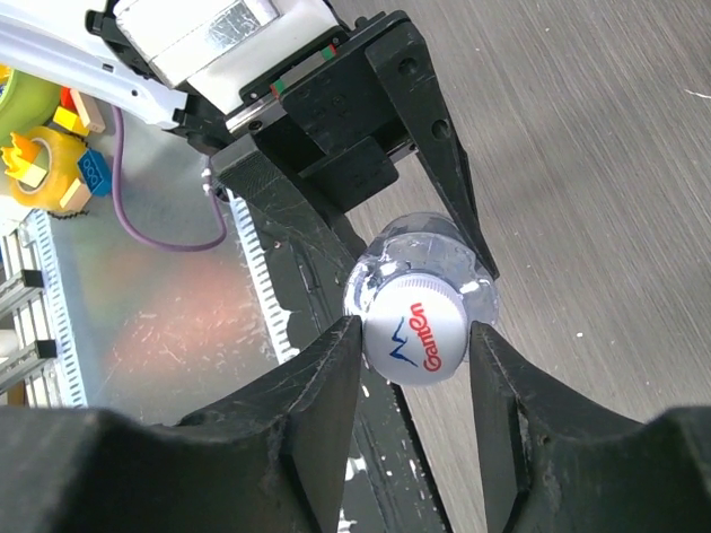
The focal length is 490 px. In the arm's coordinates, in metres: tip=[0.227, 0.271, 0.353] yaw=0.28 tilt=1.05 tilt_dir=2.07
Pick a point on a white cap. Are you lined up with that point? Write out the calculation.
White cap: pixel (414, 321)
Spot straight below the gripper: (546, 332)
Offset right in the picture ≈ 0.002 m
Offset up in the picture ≈ 0.001 m
Picture right, in the arm's axes = (cos(yaw), sin(yaw)) = (cos(0.28), sin(0.28)) = (0.961, 0.276)
Picture up, in the arm's axes = (-sin(yaw), cos(yaw)) = (-0.276, 0.961)
Move = offset right × picture right + offset up × picture up = 0.002 × (0.961, 0.276) + 0.001 × (-0.276, 0.961) = (0.002, 0.002) m
Target = tip + move = (0.227, 0.271) + (0.002, 0.002) = (0.229, 0.273) m
Distance to move = √(0.002² + 0.002²) = 0.003 m
Lined up (within 0.02 m)? 0.003 < 0.02, so yes
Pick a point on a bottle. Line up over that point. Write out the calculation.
Bottle: pixel (421, 288)
Spot straight below the gripper: (546, 332)
Offset right in the picture ≈ 0.005 m (as if seen from straight overhead; perspective puts the point's pixel left of the landing spot)
Offset up in the picture ≈ 0.011 m
Picture right, in the arm's axes = (cos(yaw), sin(yaw)) = (cos(0.28), sin(0.28)) = (0.961, 0.276)
Picture up, in the arm's axes = (-sin(yaw), cos(yaw)) = (-0.276, 0.961)
Move = offset right × picture right + offset up × picture up = 0.005 × (0.961, 0.276) + 0.011 × (-0.276, 0.961) = (0.002, 0.012) m
Target = tip + move = (0.227, 0.271) + (0.002, 0.012) = (0.229, 0.283) m
Distance to move = √(0.002² + 0.012²) = 0.012 m
Lined up before the move (within 0.02 m)? 0.012 < 0.02, so yes
